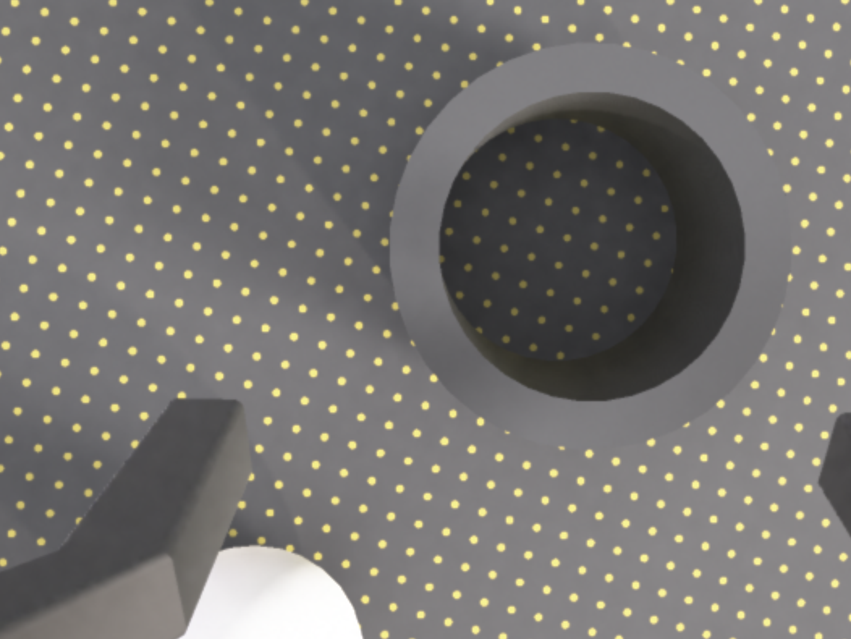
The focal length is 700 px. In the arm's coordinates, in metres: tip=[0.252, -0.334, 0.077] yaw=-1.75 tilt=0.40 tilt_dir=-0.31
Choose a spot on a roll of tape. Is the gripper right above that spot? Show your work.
Roll of tape: at (699, 295)
Spot straight below the gripper: (476, 314)
Gap right in the image ~ 0.060 m
Gap up in the image ~ 0.010 m
Image right, in the arm's axes = (cos(yaw), sin(yaw)) = (cos(-1.75), sin(-1.75)) = (-0.178, -0.984)
Image up, in the arm's axes = (-sin(yaw), cos(yaw)) = (0.984, -0.178)
Move = gap right * image right + gap up * image up = 0.060 * (-0.178, -0.984) + 0.010 * (0.984, -0.178) = (-0.001, -0.061) m
Target = tip + move = (0.252, -0.334) + (-0.001, -0.061) = (0.251, -0.395) m
Distance to move = sqrt((-0.001)**2 + (-0.061)**2) = 0.061 m
Lined up (within 0.02 m)? 0.061 >= 0.02, so no
